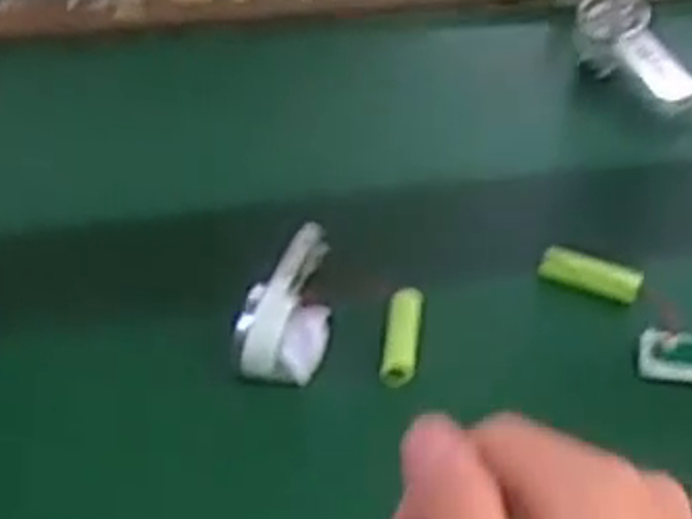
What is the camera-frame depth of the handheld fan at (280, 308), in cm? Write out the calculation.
Edges: (309, 221), (301, 387)
Real span across the view ≈ 7.7 cm
Span in the image = √((309 - 301)² + (387 - 221)²) = 166 px
Focal length ≈ 1230 px
Depth = focal length · real span / span in the image = 1230 · 7.7 / 166 = 57.1 cm
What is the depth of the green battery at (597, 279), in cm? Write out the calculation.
Edges: (540, 260), (641, 290)
Real span across the view ≈ 5.2 cm
Span in the image = √((641 - 540)² + (290 - 260)²) = 105 px
Depth = focal length · real span / span in the image = 1230 · 5.2 / 105 = 60.9 cm
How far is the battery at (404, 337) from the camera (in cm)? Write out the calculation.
Edges: (408, 287), (396, 387)
Real span across the view ≈ 4.8 cm
Span in the image = √((408 - 396)² + (387 - 287)²) = 101 px
Depth = focal length · real span / span in the image = 1230 · 4.8 / 101 = 58.5 cm
